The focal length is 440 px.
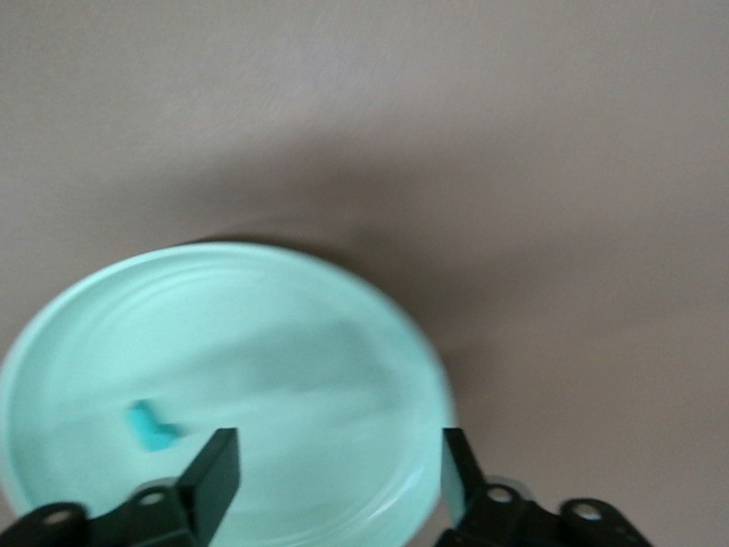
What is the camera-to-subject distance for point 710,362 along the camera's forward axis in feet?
0.785

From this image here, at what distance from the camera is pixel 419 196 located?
0.651 ft

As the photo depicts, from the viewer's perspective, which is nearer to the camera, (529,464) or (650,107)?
(650,107)

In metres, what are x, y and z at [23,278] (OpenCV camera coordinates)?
(-0.153, 0.000, 0.194)

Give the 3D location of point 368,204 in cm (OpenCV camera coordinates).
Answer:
(0.0, -3.3, 19.7)

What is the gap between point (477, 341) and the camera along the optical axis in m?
0.222

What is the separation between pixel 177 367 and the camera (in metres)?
0.206

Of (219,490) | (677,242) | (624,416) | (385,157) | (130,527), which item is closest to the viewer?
(130,527)

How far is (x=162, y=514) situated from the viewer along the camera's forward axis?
0.103 metres

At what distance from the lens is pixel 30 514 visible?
0.103 metres

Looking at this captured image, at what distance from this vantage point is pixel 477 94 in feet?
0.616

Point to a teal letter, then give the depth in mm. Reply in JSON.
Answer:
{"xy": [150, 427], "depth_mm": 213}

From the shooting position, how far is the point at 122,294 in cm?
18.4

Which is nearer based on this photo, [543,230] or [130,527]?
[130,527]

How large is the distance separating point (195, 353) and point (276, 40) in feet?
0.460

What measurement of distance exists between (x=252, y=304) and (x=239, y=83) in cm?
9.2

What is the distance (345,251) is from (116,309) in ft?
0.334

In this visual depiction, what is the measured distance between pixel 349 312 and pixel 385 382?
42 millimetres
